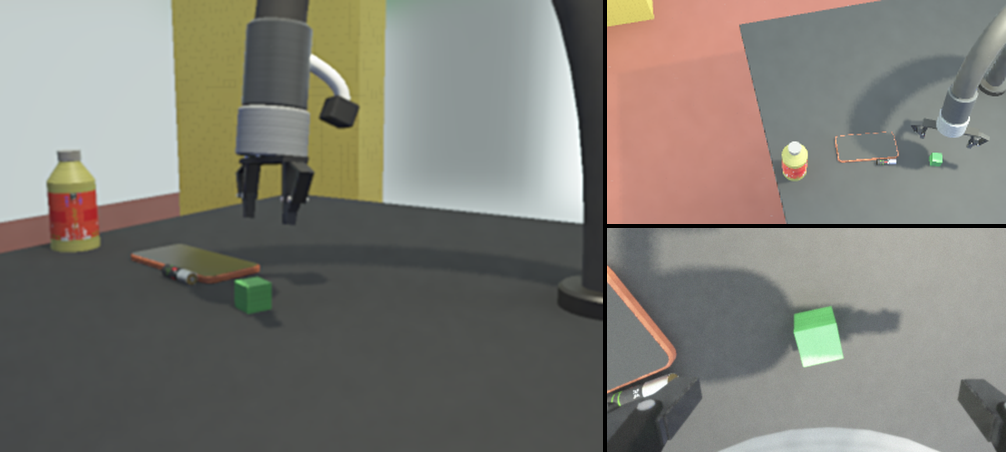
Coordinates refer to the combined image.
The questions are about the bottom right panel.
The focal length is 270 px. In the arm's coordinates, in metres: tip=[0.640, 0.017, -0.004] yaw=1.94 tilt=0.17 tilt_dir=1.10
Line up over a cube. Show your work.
Cube: pixel (817, 336)
Going straight down, the gripper lands at: (817, 305)
Offset right in the picture: about -0.001 m
Offset up in the picture: about -0.009 m
Picture right, in the arm's axes = (cos(yaw), sin(yaw)) = (cos(1.94), sin(1.94)) = (-0.361, 0.933)
Picture up, in the arm's axes = (-sin(yaw), cos(yaw)) = (-0.933, -0.361)
Move = offset right * picture right + offset up * picture up = -0.001 * (-0.361, 0.933) + (-0.009) * (-0.933, -0.361) = (0.009, 0.002) m
Goal = tip + move = (0.640, 0.017) + (0.009, 0.002) = (0.649, 0.019) m
Length of the move = sqrt(0.009^2 + 0.002^2) = 0.009 m
Lined up before moving (within 0.02 m)? 0.009 < 0.02, so yes
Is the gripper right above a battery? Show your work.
Battery: pixel (640, 389)
Going straight down, the gripper lands at: (817, 305)
Offset right in the picture: about -0.120 m
Offset up in the picture: about -0.052 m
Picture right, in the arm's axes = (cos(yaw), sin(yaw)) = (cos(1.94), sin(1.94)) = (-0.361, 0.933)
Picture up, in the arm's axes = (-sin(yaw), cos(yaw)) = (-0.933, -0.361)
Move = offset right * picture right + offset up * picture up = -0.120 * (-0.361, 0.933) + (-0.052) * (-0.933, -0.361) = (0.092, -0.093) m
Goal = tip + move = (0.640, 0.017) + (0.092, -0.093) = (0.732, -0.076) m
Length of the move = sqrt(0.092^2 + (-0.093)^2) = 0.131 m
Lined up (within 0.02 m)? 0.131 >= 0.02, so no
